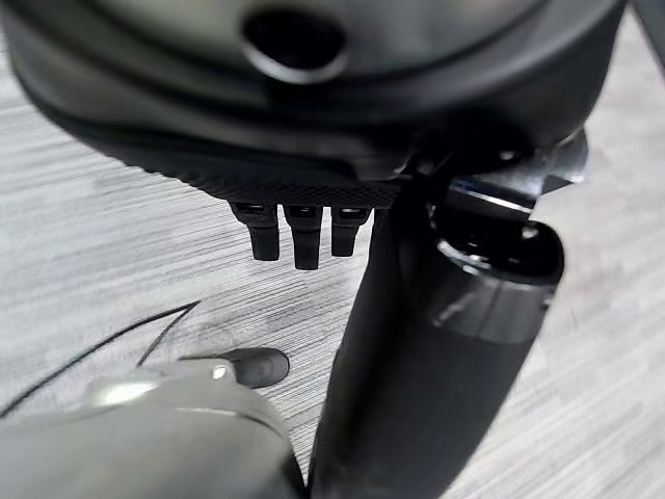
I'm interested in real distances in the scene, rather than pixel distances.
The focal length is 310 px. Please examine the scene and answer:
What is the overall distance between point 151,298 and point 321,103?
60.2cm

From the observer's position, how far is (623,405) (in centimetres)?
77.0

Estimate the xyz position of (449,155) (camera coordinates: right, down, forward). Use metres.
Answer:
(0.020, -0.021, 0.061)

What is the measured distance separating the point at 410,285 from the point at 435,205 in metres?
0.017

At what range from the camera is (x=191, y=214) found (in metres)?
0.573

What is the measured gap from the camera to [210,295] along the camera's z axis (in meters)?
0.563

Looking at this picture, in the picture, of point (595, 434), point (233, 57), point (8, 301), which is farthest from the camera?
point (595, 434)

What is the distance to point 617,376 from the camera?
768 mm

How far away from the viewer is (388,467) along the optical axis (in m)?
0.077

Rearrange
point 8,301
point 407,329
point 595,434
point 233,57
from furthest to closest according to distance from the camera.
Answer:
point 595,434 → point 8,301 → point 407,329 → point 233,57

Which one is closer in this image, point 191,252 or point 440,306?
point 440,306

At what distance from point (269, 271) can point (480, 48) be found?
1.874ft

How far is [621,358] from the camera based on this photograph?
0.776 metres

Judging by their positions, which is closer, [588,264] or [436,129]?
[436,129]

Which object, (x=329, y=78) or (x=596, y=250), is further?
(x=596, y=250)

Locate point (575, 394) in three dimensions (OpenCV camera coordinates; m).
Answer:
(0.518, 0.302, 0.719)

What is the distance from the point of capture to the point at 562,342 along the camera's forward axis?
0.720m

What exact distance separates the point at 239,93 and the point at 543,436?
882 mm

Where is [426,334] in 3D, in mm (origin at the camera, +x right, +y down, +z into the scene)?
(16, 14, 62)

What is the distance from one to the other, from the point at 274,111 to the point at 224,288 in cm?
56.6

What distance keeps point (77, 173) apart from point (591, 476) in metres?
1.234

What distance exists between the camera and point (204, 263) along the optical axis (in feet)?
1.865

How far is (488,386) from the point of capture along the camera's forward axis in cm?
6.4
